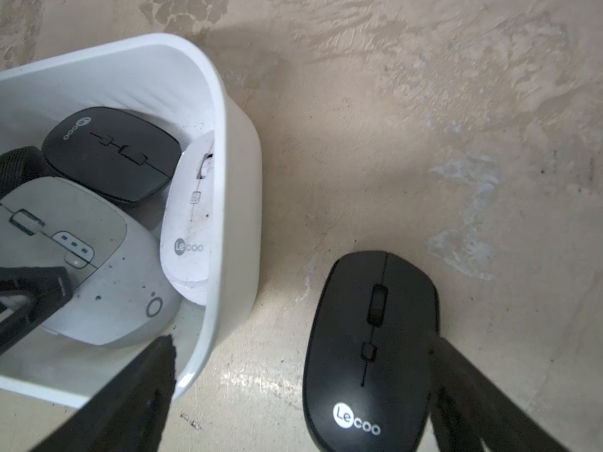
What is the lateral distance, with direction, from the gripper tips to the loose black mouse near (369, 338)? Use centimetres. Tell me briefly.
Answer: 3.2cm right.
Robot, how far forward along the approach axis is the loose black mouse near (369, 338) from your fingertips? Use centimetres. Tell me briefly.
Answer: Approx. 3.0cm.
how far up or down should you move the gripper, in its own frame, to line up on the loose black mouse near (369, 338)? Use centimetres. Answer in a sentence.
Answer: It's 3.0cm down in the gripper's frame.
